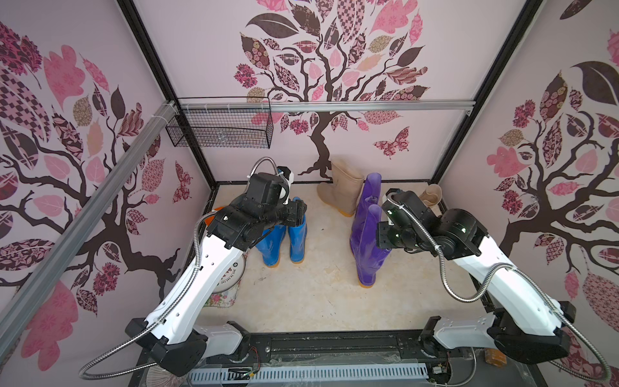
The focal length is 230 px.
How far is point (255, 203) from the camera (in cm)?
47.1
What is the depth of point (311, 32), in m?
0.76
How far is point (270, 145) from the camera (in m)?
0.91
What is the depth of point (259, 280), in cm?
89.9
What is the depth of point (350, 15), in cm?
73.2
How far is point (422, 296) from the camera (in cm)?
86.2
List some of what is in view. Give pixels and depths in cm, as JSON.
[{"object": "black wire basket", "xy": [217, 129], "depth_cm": 123.6}, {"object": "diagonal aluminium rail", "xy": [143, 143], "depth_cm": 72.5}, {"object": "horizontal aluminium rail", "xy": [207, 107], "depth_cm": 91.9}, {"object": "white slotted cable duct", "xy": [201, 377], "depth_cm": 70.8}, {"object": "black base rail", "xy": [383, 346], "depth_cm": 76.8}]
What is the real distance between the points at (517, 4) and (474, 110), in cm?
32.8
